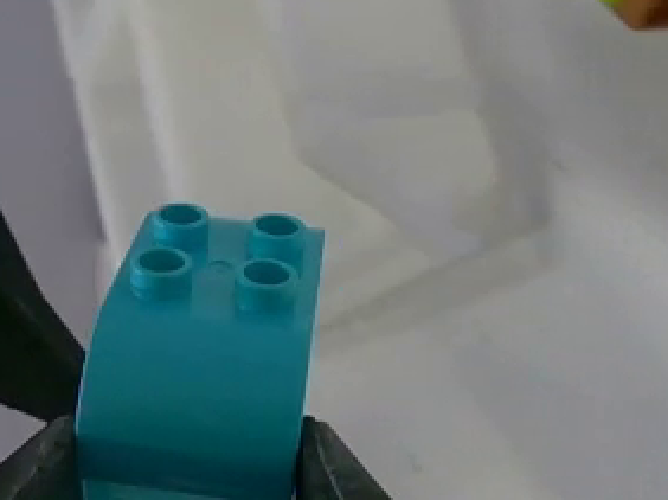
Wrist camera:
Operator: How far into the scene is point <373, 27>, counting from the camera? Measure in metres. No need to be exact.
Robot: About 0.33 metres.
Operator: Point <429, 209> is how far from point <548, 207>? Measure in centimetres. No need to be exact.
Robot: About 4 centimetres.
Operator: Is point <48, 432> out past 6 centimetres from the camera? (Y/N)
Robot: Y.
